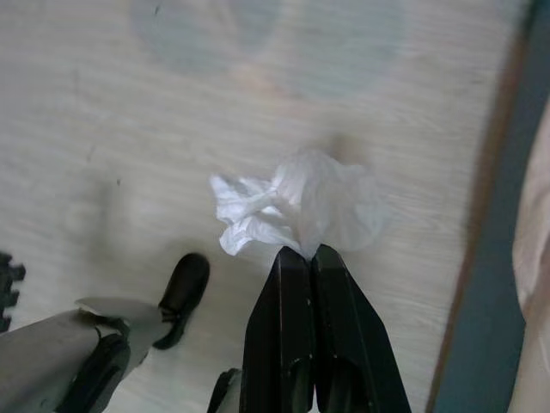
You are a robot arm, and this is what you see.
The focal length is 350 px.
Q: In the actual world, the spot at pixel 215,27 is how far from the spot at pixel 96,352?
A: Approximately 612 millimeters.
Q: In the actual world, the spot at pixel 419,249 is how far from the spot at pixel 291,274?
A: Approximately 566 millimeters.
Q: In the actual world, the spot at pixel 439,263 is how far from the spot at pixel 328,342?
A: Approximately 592 millimeters.
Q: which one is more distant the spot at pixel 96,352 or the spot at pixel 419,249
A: It's the spot at pixel 419,249.
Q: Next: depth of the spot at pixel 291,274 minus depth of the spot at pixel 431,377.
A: Approximately -494 millimeters.
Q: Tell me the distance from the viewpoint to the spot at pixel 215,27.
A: Approximately 690 millimeters.
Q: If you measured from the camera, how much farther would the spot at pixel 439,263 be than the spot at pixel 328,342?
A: That's about 522 millimeters.
